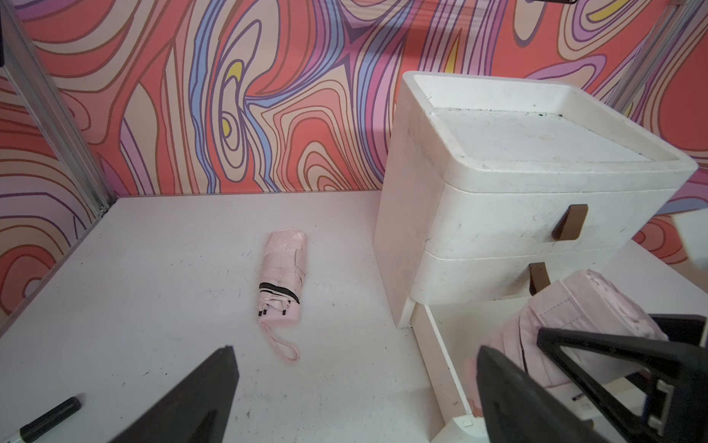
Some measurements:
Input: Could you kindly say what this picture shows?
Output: A pale table holds a folded pink item with a black band and a white drawer unit with an open lower drawer, with another pink item above the drawer, dark gripper parts in the foreground and a swirly patterned backdrop behind.
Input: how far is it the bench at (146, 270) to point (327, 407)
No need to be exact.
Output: 14 inches
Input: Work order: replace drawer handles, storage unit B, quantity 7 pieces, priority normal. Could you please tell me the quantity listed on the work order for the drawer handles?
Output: 7 pieces
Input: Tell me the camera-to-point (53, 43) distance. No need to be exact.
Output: 16 inches
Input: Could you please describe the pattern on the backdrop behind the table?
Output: Colourful swirling, wavy lines
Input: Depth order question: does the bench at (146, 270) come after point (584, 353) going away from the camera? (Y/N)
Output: Y
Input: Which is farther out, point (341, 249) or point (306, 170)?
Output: Point (306, 170)
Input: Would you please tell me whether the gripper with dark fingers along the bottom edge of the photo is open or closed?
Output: Open
